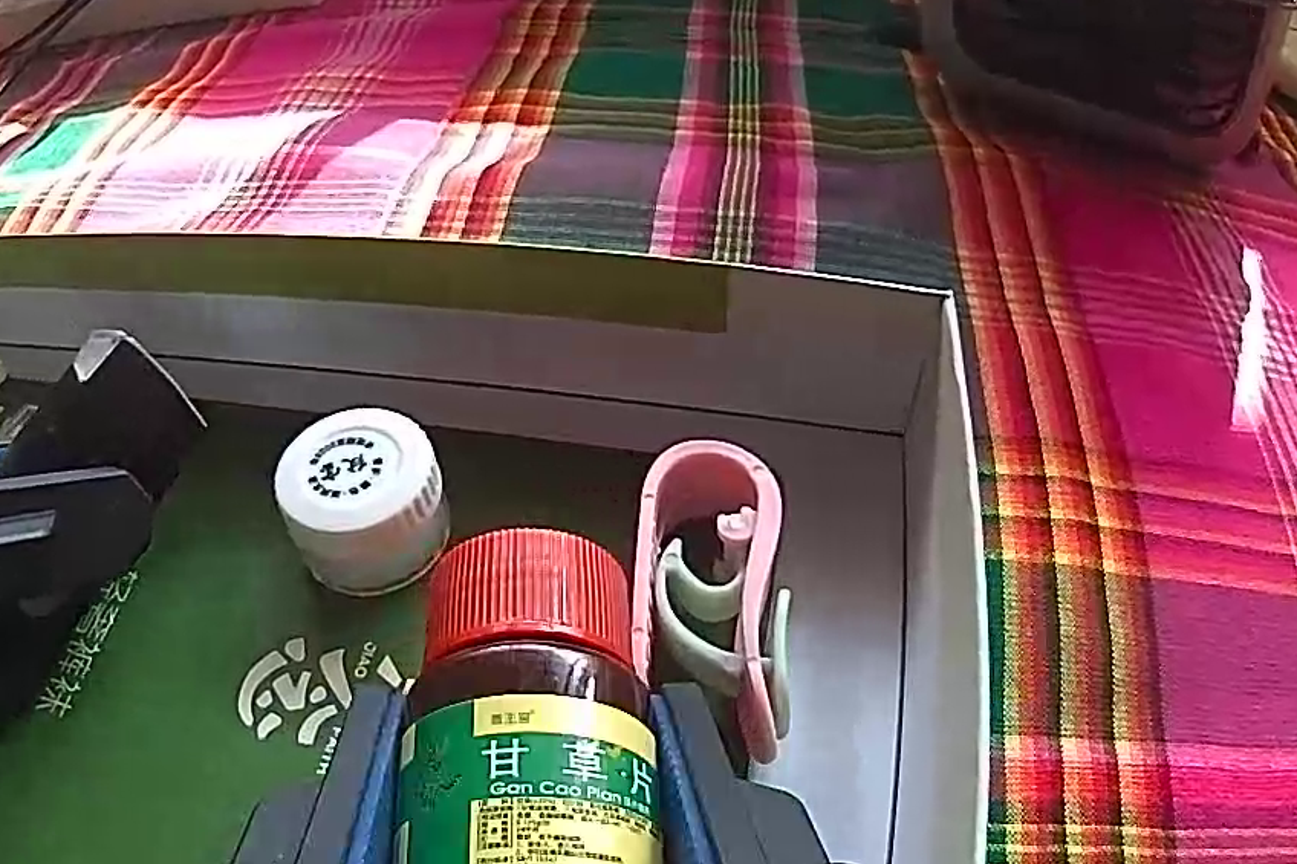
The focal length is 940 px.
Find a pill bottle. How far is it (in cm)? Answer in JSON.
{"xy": [526, 760], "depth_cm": 9.7}
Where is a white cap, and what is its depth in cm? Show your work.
Location: (357, 477)
Opposite edges: (334, 414), (393, 590)
Apparent size = sqrt((393 - 334)**2 + (590 - 414)**2) = 186 px
Physical size ~ 3.1 cm
Depth = focal length * physical size / apparent size = 940 * 3.1 / 186 = 15.7 cm
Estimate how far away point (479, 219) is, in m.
0.230
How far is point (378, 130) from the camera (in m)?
0.265
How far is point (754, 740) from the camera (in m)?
0.127
